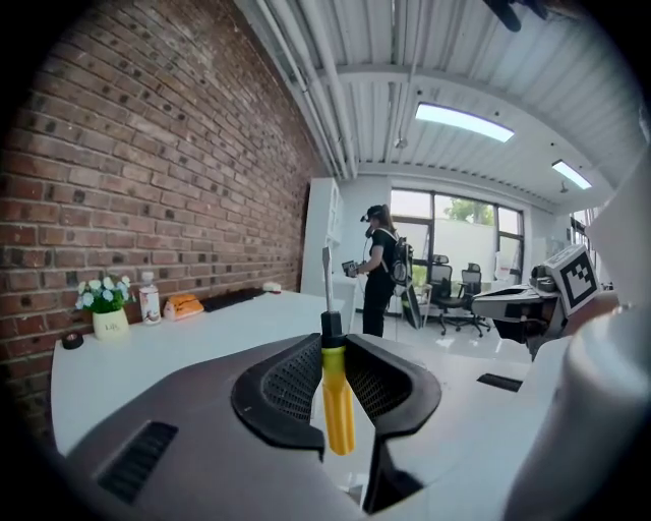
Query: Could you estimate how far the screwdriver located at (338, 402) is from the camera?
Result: From the look of it, the screwdriver located at (338, 402) is 9 centimetres from the camera.
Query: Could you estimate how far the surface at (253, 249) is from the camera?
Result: From the look of it, the surface at (253, 249) is 100 centimetres from the camera.
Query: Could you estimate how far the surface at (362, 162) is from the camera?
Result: From the look of it, the surface at (362, 162) is 268 centimetres from the camera.
